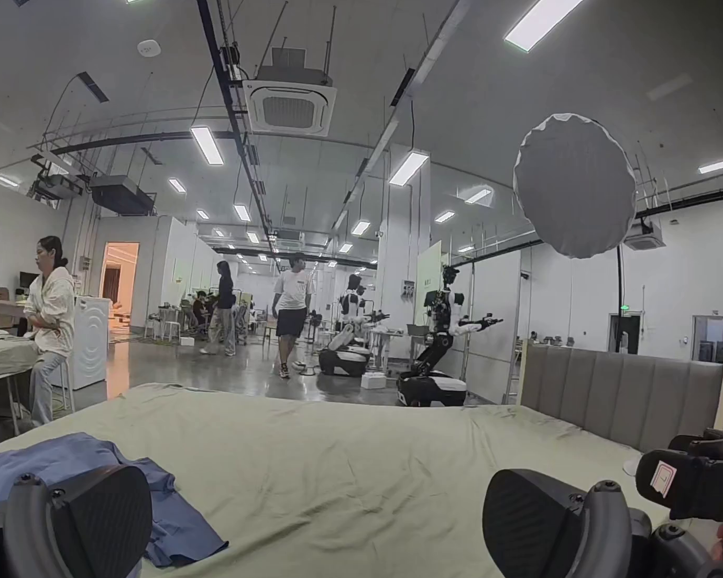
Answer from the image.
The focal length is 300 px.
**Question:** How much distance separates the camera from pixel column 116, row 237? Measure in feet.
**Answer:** The photo places pixel column 116, row 237 at a depth of 20 ft.

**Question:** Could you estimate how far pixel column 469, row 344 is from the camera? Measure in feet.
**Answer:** Seen from the camera, pixel column 469, row 344 lies at a depth of 13 ft.

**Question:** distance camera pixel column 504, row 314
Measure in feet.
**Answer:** Pixel column 504, row 314 sits 11 ft from the camera.

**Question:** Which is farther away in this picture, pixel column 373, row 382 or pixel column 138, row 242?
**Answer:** Between pixel column 373, row 382 and pixel column 138, row 242, the greater distance from the camera belongs to pixel column 138, row 242.

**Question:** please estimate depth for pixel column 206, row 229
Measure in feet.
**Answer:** The estimated depth of pixel column 206, row 229 from the camera is 27 ft.

